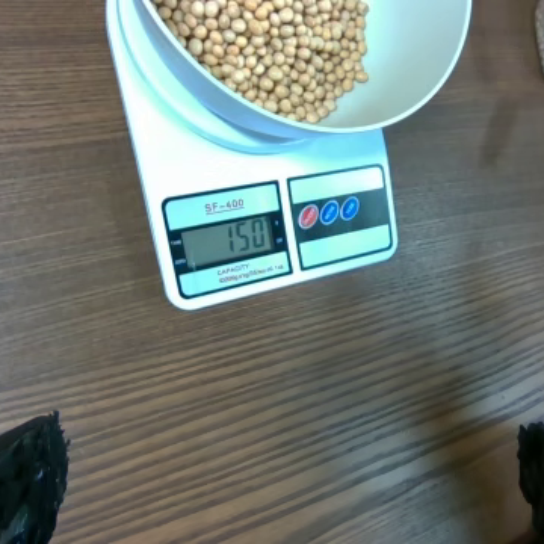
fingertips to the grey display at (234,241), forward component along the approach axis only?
Approximately 18.5 cm
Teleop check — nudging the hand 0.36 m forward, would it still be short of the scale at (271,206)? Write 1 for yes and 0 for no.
0
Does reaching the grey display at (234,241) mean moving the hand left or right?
Left
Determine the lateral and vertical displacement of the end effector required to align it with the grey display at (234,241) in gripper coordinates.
3.9 cm left, 3.3 cm down
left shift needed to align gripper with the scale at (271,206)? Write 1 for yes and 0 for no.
1
